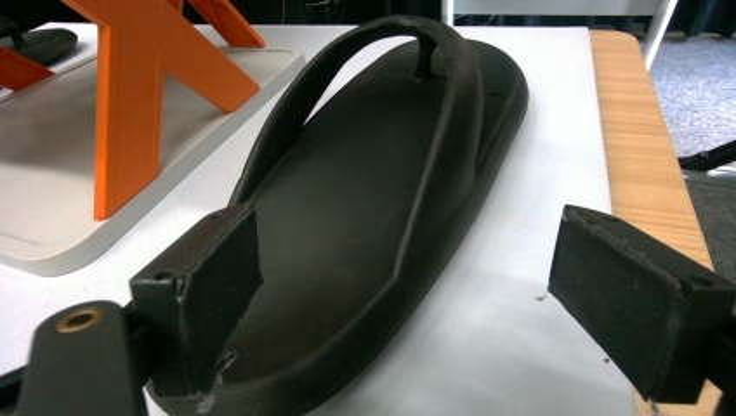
how far is the spot at pixel (x=396, y=77) from the spot at pixel (x=589, y=394) in real life
Measure in cm. They're about 21.3 cm apart.
how far is the spot at pixel (x=35, y=207) from the spot at pixel (x=651, y=345) in real life
Measure in cm. They're about 27.4 cm apart.
how far is the spot at pixel (x=606, y=248) from the spot at pixel (x=415, y=342) in real life
Measure in cm. They're about 7.9 cm apart.
How much more depth does the spot at pixel (x=415, y=342) have than the spot at pixel (x=651, y=345) in cm? Approximately 6.9 cm.
Camera-to-spot at pixel (x=589, y=394) range in cm? Looks like 12.0 cm.
closest to cam between the spot at pixel (x=568, y=328) and the spot at pixel (x=35, y=207)? the spot at pixel (x=568, y=328)
Work out whether the spot at pixel (x=606, y=248) or the spot at pixel (x=396, y=77) is the more distant one. The spot at pixel (x=396, y=77) is more distant.
